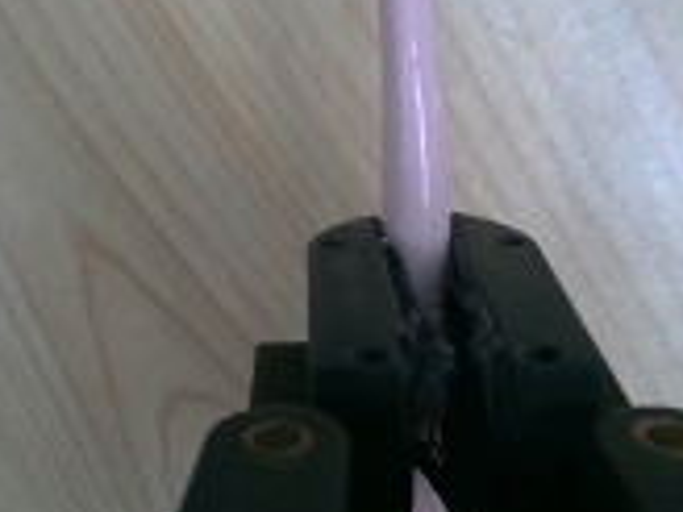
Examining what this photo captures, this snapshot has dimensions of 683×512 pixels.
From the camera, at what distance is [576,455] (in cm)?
7.6

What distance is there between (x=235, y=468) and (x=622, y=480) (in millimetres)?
29

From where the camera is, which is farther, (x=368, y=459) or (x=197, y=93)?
(x=197, y=93)

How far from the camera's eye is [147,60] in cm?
14.5

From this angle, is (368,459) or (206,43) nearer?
(368,459)

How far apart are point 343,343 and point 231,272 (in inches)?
2.70

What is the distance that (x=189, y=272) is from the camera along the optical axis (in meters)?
0.15

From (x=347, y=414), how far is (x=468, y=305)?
0.062ft

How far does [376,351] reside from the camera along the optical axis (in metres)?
0.08

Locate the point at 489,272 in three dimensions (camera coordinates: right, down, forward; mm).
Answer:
(15, 2, 91)

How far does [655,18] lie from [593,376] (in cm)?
8.4

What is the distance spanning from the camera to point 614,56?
14.0cm

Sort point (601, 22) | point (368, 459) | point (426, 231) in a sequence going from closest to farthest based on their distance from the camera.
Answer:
point (368, 459), point (426, 231), point (601, 22)

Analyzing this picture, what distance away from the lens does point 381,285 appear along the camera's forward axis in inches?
3.56

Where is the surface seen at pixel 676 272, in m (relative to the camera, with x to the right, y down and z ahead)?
(0.053, 0.003, 0.143)

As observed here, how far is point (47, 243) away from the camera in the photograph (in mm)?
148

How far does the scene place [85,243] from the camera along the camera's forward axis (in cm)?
14.8

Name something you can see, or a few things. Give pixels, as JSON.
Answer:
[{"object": "thin pink handle", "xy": [410, 56]}]
